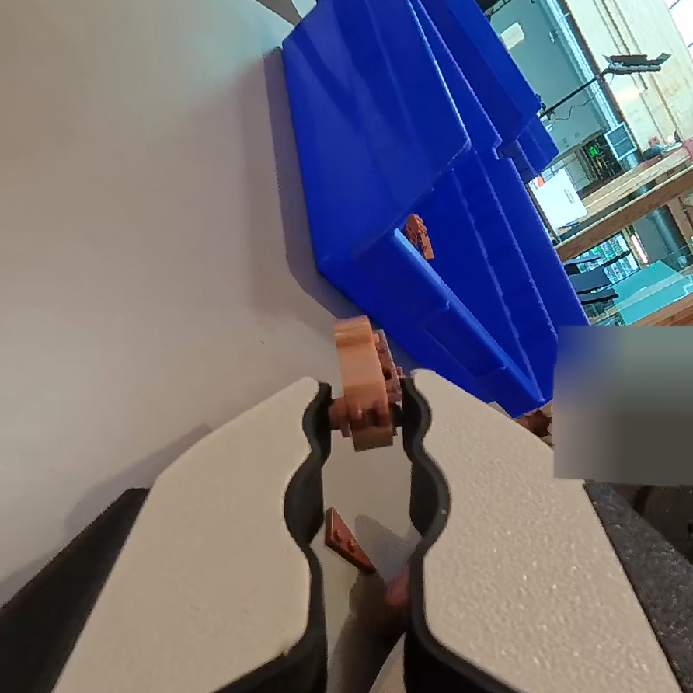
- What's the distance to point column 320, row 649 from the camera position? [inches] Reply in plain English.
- In this image, the depth of point column 320, row 649 is roughly 2.8 inches.
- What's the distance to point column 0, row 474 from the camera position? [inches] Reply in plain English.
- In this image, the depth of point column 0, row 474 is roughly 5.4 inches.
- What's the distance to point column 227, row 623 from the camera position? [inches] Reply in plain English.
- In this image, the depth of point column 227, row 623 is roughly 2.8 inches.
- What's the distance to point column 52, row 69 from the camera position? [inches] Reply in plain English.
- In this image, the depth of point column 52, row 69 is roughly 9.5 inches.
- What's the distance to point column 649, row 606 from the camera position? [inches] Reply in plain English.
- In this image, the depth of point column 649, row 606 is roughly 2.8 inches.
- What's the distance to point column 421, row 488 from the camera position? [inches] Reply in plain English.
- In this image, the depth of point column 421, row 488 is roughly 3.9 inches.
